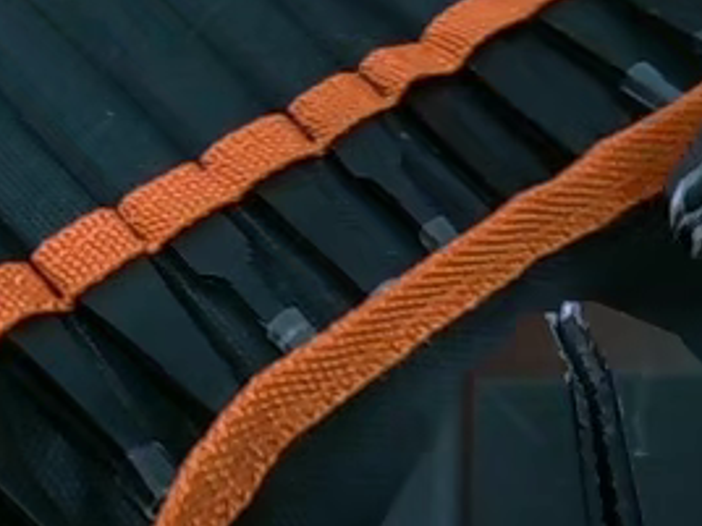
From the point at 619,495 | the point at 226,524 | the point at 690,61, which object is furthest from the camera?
the point at 690,61

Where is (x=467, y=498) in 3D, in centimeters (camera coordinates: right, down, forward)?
(0.8, 1.5, 6.6)

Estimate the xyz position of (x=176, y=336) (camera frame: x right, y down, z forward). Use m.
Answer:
(-0.022, 0.010, 0.139)

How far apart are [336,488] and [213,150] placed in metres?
0.062

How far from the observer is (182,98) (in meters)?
0.173

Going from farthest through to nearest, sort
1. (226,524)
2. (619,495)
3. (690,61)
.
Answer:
(690,61) → (226,524) → (619,495)

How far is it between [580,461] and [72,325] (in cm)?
8.9

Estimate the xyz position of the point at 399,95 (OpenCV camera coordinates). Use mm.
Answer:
(8, -28, 174)

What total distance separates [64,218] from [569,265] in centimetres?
7.2

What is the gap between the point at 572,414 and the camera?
0.240ft

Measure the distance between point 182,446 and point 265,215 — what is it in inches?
1.63

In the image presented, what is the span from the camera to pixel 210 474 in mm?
126

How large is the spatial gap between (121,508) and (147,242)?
0.127ft

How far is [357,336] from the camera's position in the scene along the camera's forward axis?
138mm

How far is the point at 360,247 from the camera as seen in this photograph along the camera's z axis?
0.156m

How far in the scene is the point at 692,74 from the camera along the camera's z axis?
17.8cm

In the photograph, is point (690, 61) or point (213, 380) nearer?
point (213, 380)

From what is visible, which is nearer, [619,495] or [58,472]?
[619,495]

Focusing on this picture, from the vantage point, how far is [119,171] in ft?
0.538

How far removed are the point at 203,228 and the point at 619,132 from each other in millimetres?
68

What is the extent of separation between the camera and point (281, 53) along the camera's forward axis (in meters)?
0.178

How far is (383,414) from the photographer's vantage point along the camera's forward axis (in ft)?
0.439
